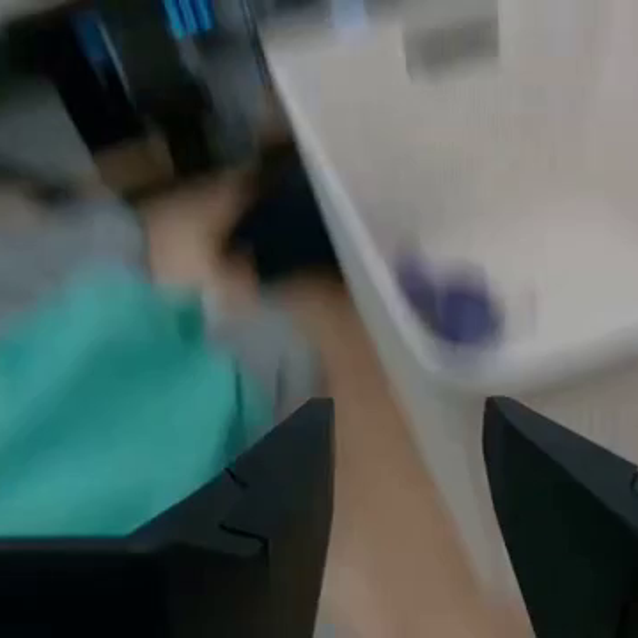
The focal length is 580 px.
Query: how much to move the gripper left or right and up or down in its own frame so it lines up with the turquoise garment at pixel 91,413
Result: Left 18.2 cm; down 13.1 cm
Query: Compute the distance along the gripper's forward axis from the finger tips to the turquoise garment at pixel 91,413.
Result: 23.1 cm
